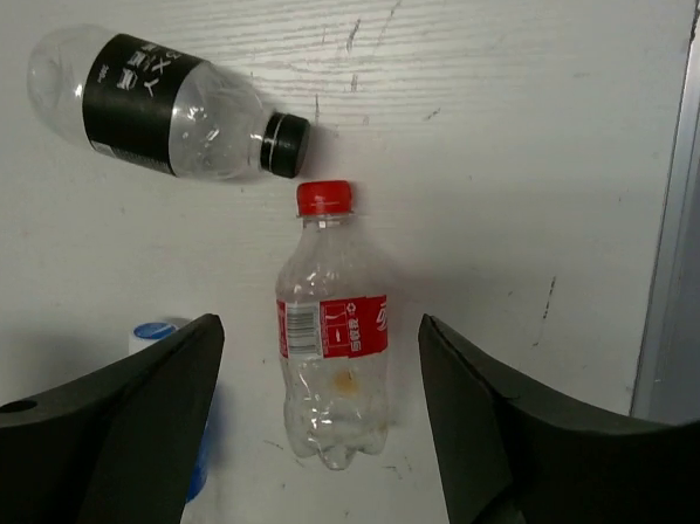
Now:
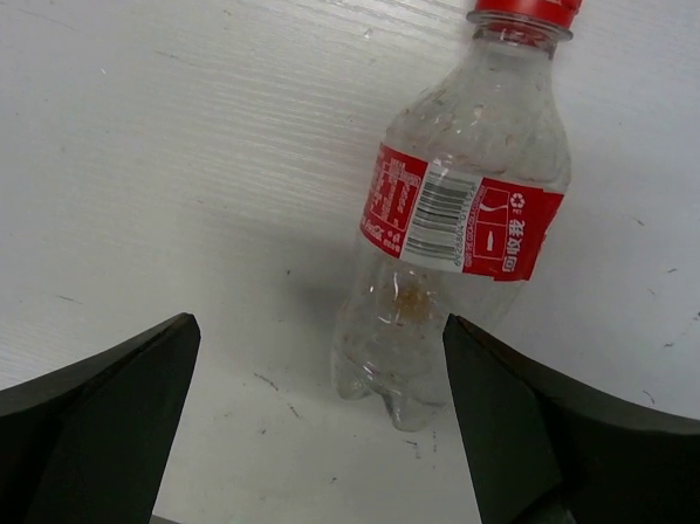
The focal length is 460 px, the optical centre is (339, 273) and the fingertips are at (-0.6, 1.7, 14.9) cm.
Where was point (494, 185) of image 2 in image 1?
[330, 303]
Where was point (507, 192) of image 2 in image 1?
[342, 304]
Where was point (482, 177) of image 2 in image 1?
[319, 301]
